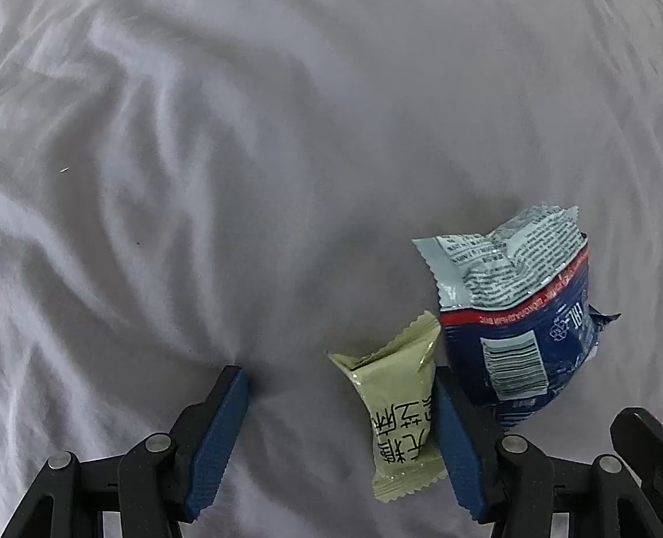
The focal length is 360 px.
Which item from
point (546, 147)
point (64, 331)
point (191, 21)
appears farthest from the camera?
point (546, 147)

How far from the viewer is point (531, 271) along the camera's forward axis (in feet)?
0.316

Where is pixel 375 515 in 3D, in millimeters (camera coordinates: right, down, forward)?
(15, 85, 101)

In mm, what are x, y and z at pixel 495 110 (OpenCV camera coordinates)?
(69, -68, 129)

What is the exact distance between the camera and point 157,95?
0.343 ft

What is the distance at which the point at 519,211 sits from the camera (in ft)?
0.413

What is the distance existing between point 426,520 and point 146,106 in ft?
0.594

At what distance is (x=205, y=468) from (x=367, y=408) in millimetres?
54

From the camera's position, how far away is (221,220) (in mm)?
104

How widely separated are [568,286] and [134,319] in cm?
13.6

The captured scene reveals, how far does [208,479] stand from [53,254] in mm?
86

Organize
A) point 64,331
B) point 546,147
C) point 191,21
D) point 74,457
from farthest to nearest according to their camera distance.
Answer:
point 546,147
point 191,21
point 64,331
point 74,457

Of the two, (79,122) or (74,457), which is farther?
(79,122)

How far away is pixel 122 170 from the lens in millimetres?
100

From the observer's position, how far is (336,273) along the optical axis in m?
0.109

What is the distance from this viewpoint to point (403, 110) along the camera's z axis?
12.0 centimetres

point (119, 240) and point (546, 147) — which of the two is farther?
point (546, 147)

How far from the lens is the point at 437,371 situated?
104 millimetres

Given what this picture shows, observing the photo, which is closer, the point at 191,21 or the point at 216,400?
the point at 216,400

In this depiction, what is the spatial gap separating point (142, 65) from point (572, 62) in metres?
0.220

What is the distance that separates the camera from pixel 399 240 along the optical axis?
0.114m

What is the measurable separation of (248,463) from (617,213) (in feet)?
0.661

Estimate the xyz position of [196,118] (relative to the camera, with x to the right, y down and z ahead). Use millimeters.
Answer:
(-46, -51, 106)
